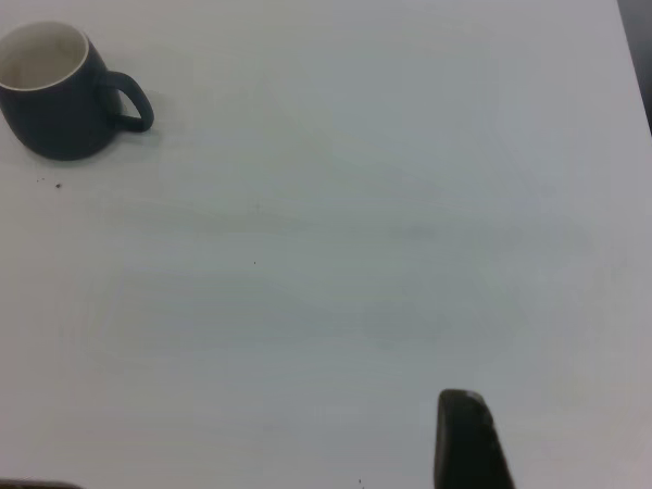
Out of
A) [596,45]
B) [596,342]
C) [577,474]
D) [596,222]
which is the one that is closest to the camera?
[577,474]

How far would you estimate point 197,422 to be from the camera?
1.533 ft

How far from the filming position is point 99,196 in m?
0.57

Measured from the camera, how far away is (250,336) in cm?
50.1

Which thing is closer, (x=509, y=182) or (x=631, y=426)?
(x=631, y=426)

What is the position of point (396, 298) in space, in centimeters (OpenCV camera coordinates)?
(5.5, 4.2, 51.5)

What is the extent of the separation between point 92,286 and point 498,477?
0.48m

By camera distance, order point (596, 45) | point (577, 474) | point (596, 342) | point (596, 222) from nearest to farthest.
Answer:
1. point (577, 474)
2. point (596, 342)
3. point (596, 222)
4. point (596, 45)

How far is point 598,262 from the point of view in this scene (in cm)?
52.9

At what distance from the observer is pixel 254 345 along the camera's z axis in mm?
497

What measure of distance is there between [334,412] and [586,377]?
0.18 metres

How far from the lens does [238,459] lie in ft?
1.49

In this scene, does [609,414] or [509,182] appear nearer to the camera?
[609,414]

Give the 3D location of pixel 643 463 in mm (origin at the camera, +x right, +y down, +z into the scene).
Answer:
(214, 148, 447)

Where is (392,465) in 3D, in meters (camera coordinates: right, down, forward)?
(0.045, 0.151, 0.449)

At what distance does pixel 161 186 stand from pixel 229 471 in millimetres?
252

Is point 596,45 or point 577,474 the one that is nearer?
point 577,474

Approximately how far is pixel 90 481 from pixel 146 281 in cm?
15.3

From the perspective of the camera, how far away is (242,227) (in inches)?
21.72

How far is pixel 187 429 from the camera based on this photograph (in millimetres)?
465

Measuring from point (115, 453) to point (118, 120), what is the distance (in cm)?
28.9

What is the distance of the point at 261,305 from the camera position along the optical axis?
0.51 metres

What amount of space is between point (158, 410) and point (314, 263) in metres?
0.16
